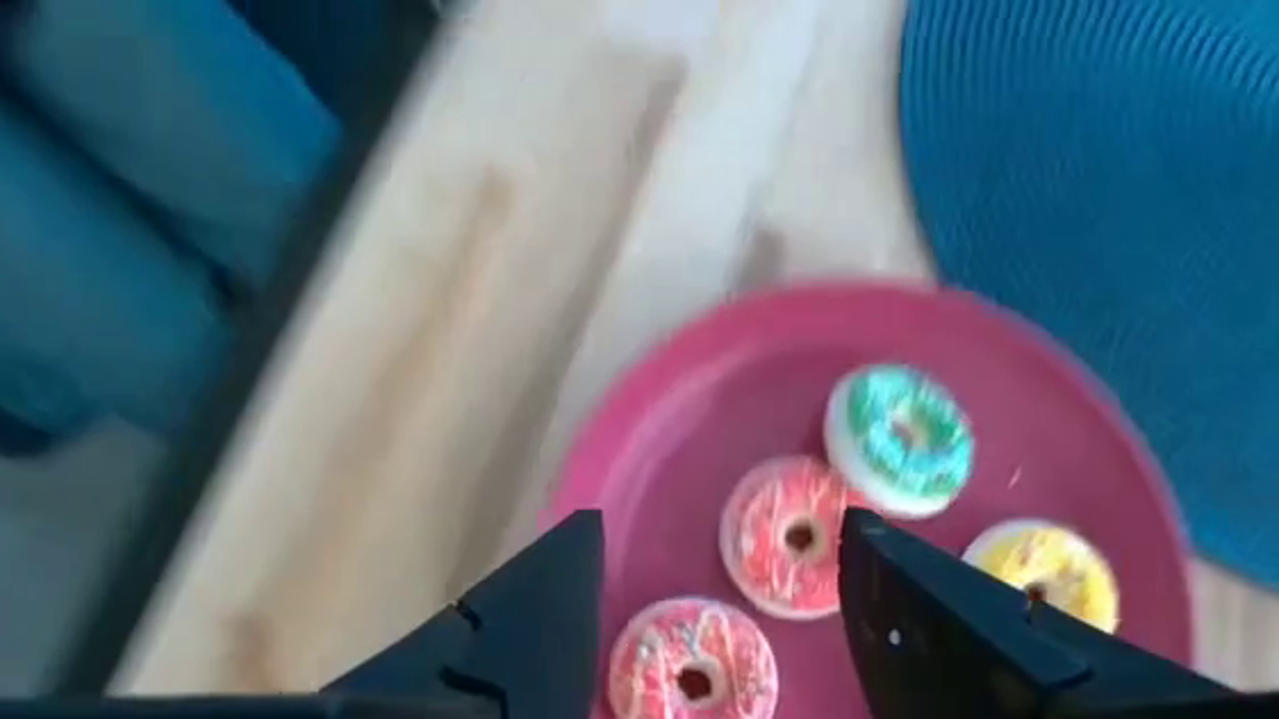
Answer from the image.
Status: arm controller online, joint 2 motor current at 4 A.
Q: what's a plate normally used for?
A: Holding or serving food.
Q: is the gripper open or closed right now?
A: The gripper is open.
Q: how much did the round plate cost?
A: Can't tell from the photo.
Q: How far into the scene is the green-and-white donut at (900, 440), counting from the camera, in m? Reply in plain English.
A: The distance between the lens and the green-and-white donut at (900, 440) is 0.217 meters.
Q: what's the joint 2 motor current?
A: Joint 2 motor current is 4 A.
Q: Quick check: how far is the green-and-white donut at (900, 440) from the yellow donut at (1038, 567), in m? Reply in plain English.
A: The estimated distance from the yellow donut at (1038, 567) to the green-and-white donut at (900, 440) is 0.055 meters.
Q: I'm curious how wide the green-and-white donut at (900, 440) is. (Unit: m) Reply in plain English.
A: The width of the green-and-white donut at (900, 440) is 0.047 meters.
